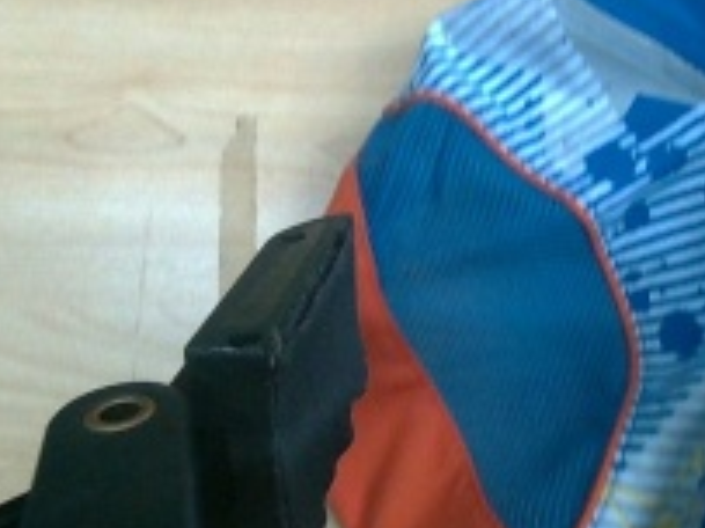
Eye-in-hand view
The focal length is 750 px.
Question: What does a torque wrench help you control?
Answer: How tightly a bolt is turned

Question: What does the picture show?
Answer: A blue, white and orange fabric item lies on a light wood-look surface, with a black gripper in front of it.

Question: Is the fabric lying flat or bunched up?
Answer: Somewhat bunched up

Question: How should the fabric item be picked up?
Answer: Pinch a loose fold and lift gently.

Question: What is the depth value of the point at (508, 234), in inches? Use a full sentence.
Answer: The range from the camera to the point at (508, 234) is 6.9 inches.

